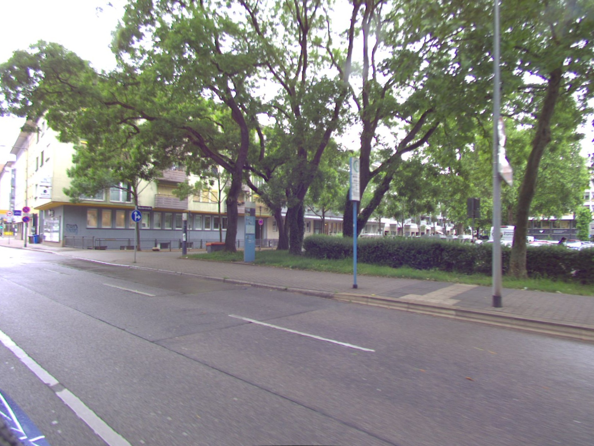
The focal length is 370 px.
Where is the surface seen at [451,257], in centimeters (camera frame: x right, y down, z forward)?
(590, 126, 1409)

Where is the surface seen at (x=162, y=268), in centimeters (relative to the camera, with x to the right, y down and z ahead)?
(-580, 191, 1599)

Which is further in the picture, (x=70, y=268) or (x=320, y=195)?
(x=320, y=195)

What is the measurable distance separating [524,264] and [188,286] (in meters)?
10.1

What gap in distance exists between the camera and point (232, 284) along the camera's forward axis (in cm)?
1175

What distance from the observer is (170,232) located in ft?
134

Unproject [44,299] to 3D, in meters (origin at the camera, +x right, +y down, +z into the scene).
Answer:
(-5.48, 1.61, 8.11)

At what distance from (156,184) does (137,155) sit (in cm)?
705

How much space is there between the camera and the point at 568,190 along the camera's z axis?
49607 millimetres

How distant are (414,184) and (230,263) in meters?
10.6

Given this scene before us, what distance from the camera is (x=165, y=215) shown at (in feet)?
133

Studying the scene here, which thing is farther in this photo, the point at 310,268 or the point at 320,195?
the point at 320,195

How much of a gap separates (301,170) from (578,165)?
45.5 m

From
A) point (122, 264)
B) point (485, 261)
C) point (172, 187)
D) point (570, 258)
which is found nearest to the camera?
point (570, 258)

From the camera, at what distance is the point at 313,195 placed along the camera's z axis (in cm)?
2772

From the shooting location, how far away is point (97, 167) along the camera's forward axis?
2434cm

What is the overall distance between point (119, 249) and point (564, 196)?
54.8 meters

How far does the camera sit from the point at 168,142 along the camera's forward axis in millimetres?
20037

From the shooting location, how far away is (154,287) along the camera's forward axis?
421 inches

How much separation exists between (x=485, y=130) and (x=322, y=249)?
28.7 feet

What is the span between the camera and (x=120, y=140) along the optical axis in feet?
71.1

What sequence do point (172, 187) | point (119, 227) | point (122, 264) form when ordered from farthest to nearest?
point (172, 187)
point (119, 227)
point (122, 264)

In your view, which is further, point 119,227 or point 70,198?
point 119,227
